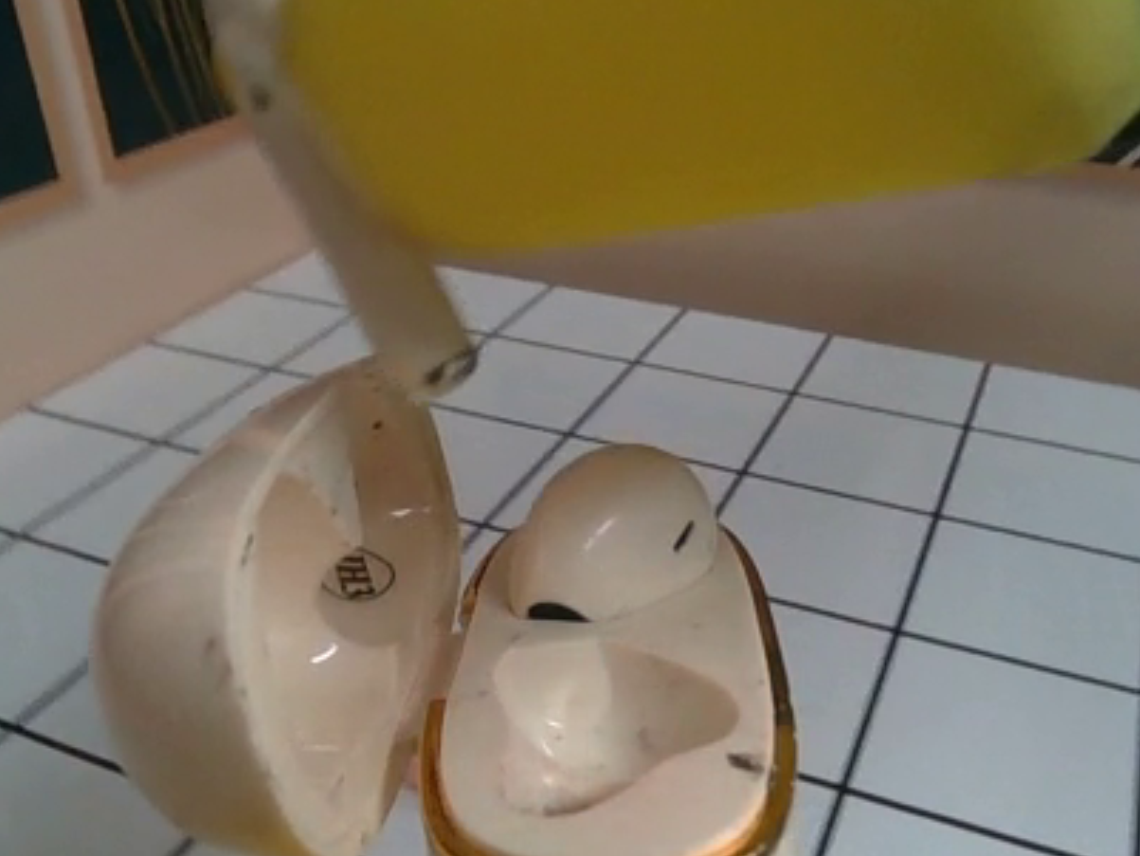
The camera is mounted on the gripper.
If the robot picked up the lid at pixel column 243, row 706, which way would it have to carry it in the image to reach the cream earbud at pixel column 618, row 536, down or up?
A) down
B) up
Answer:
B
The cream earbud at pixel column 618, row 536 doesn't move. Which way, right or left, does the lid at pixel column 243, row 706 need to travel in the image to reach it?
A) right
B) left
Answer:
A
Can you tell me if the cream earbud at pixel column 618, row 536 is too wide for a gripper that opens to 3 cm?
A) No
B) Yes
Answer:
A
